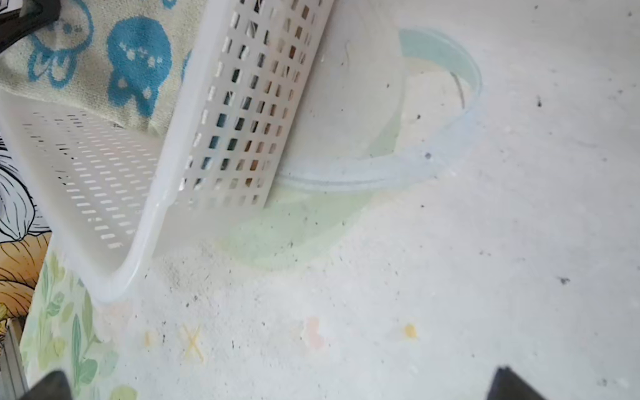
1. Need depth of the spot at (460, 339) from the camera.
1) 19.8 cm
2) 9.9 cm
1
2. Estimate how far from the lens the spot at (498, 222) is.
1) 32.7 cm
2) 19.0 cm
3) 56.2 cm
2
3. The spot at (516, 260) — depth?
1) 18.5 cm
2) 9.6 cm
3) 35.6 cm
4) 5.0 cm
1
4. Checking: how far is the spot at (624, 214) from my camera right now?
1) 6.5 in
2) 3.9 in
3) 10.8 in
1
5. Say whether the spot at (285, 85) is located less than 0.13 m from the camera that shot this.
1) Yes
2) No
2
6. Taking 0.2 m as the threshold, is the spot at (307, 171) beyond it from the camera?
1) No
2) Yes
2
